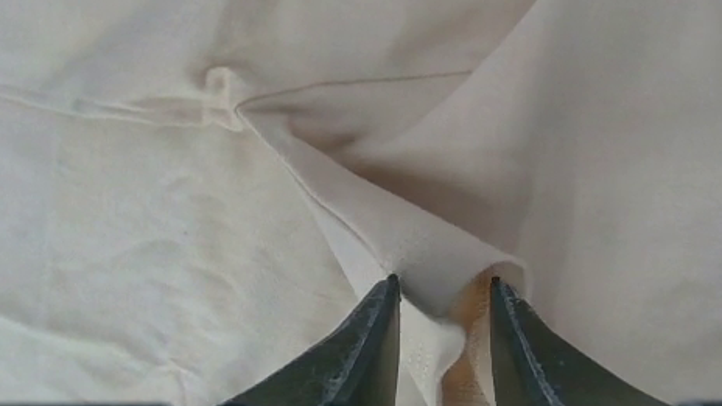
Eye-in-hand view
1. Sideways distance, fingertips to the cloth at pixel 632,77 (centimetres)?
5.8 cm right, roughly.
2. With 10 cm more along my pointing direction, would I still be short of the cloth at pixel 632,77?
no
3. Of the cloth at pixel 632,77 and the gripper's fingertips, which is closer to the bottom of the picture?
The gripper's fingertips are closer to the bottom edge than the cloth at pixel 632,77.
